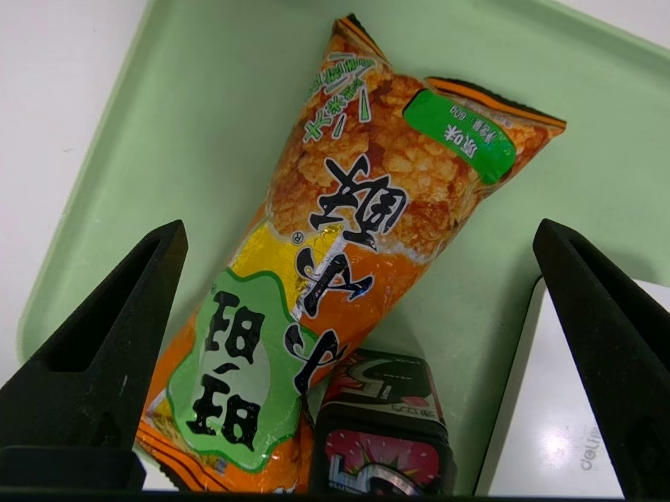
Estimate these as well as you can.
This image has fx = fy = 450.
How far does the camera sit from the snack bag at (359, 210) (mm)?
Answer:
about 153 millimetres
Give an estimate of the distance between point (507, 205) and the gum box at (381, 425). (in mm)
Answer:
about 118 millimetres
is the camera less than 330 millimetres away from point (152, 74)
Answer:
yep
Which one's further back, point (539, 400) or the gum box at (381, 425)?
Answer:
point (539, 400)
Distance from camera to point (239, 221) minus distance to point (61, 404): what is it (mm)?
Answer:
about 154 millimetres
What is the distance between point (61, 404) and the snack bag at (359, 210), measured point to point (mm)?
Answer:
about 108 millimetres
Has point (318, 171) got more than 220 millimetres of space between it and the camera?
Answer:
nope
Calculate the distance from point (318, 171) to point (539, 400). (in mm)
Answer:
about 123 millimetres
